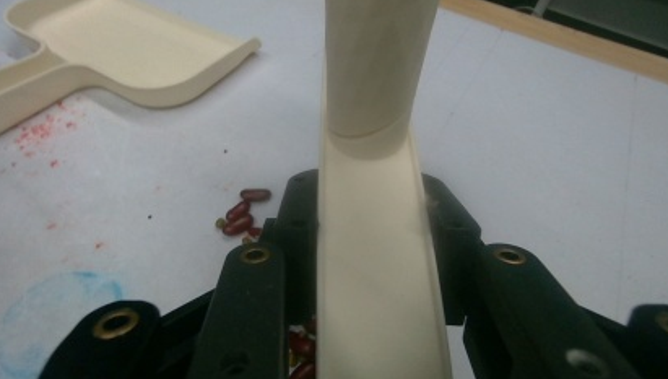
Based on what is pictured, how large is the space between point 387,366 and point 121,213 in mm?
173

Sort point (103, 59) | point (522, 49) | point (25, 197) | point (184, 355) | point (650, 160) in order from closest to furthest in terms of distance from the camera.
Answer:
point (184, 355)
point (25, 197)
point (650, 160)
point (103, 59)
point (522, 49)

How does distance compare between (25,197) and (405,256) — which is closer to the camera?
(405,256)

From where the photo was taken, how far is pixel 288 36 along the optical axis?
0.304 m

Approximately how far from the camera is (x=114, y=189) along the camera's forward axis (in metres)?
0.196

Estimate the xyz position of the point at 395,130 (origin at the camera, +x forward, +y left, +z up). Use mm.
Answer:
(104, -18, 17)

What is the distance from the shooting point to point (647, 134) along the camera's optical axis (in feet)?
0.854

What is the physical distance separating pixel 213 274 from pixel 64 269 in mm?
70

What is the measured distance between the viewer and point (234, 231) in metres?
0.183

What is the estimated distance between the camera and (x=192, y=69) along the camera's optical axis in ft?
0.864

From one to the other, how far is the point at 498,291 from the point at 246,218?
0.146 meters

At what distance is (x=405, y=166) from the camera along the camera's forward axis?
0.324 ft

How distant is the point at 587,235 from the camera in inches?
7.91

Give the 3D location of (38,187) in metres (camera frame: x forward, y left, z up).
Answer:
(0.192, 0.162, 0.001)

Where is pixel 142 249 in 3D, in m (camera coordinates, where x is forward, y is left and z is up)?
(0.175, 0.096, -0.030)

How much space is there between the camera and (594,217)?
20.9 cm

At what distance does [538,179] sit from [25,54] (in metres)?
0.376

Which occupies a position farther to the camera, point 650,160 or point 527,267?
point 650,160

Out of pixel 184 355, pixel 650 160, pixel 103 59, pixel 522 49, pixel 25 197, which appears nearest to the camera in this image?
pixel 184 355

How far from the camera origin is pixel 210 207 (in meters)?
0.193

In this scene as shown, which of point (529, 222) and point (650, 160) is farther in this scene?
point (650, 160)

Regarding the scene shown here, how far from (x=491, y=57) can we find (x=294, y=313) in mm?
307

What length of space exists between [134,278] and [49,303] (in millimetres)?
35
